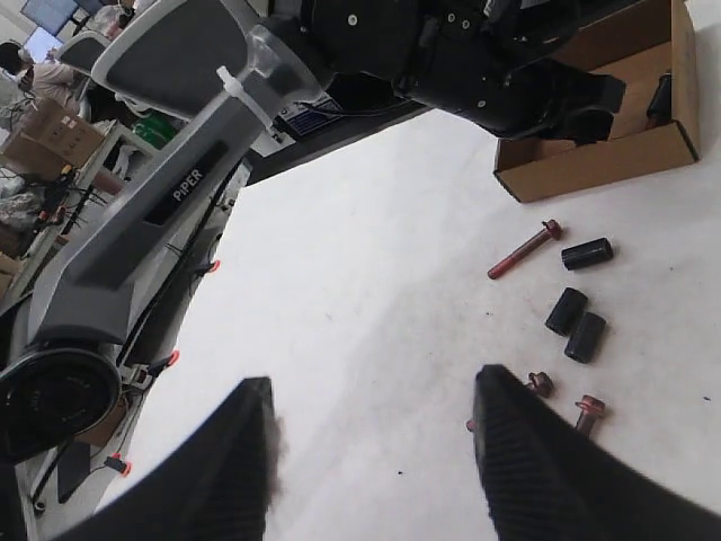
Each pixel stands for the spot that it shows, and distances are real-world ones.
The distance of the spot at pixel 336,309 from the spot at pixel 61,489 is about 265cm.
The spot at pixel 94,339 has a depth from the camera of 36cm.
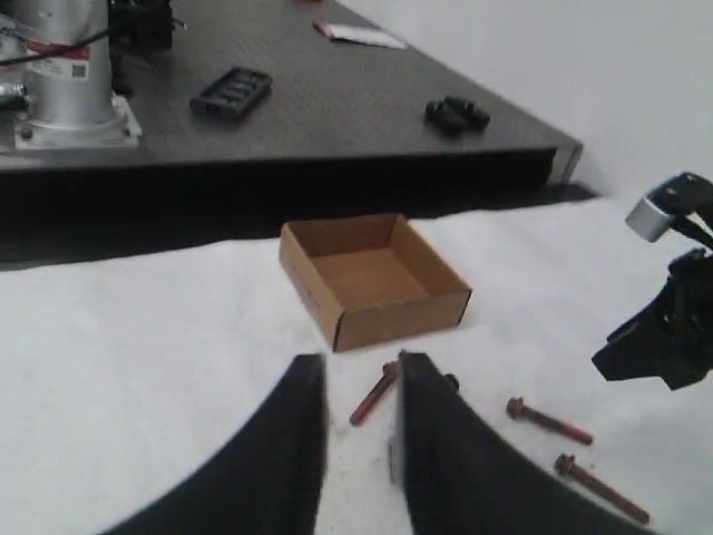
The distance of the spot at pixel 282,327 from the spot at pixel 450,74 is about 87cm.
The spot at pixel 282,327 has a depth from the camera of 51cm.
